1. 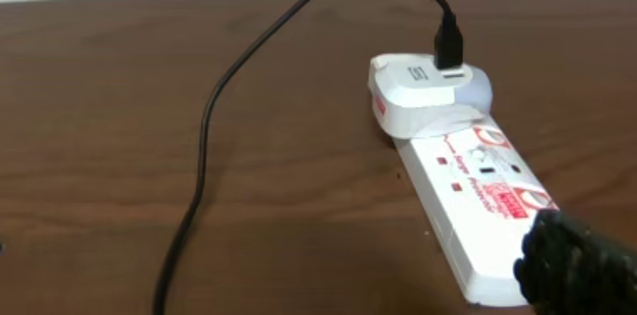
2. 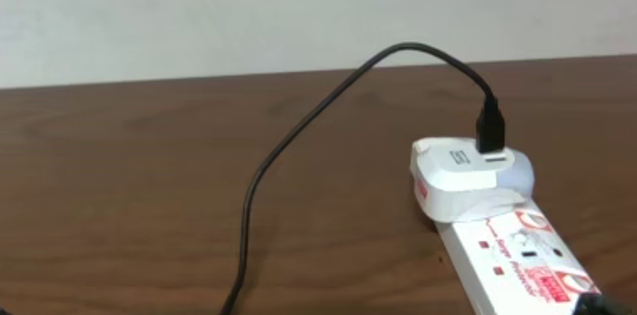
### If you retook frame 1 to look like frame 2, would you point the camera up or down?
up

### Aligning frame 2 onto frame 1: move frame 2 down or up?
up

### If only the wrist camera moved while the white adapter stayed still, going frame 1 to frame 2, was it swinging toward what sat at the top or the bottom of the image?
the top

